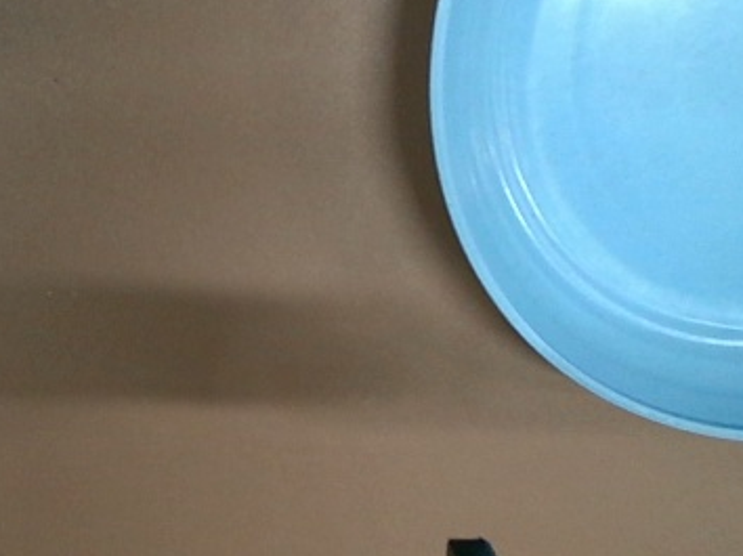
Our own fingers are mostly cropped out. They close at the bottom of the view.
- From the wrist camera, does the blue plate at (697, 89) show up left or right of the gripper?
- Right.
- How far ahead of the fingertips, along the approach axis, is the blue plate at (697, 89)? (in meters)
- 0.046 meters.
